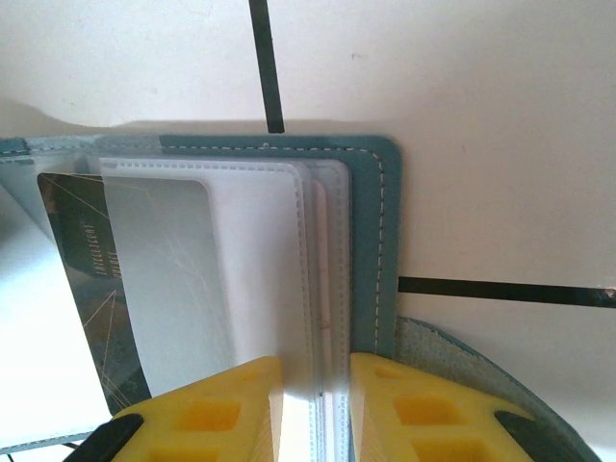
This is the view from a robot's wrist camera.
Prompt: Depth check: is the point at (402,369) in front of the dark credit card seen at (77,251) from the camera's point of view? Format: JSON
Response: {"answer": true}

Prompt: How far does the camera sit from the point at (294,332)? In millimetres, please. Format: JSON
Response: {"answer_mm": 88}

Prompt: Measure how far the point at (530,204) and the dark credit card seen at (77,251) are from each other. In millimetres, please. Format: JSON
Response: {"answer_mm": 110}

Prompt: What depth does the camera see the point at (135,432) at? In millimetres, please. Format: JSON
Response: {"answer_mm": 59}

